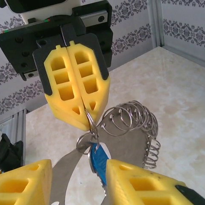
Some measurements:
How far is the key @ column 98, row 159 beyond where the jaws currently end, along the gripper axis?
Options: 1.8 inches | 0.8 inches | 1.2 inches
1.2 inches
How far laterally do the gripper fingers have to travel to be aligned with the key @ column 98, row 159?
0.6 inches right.
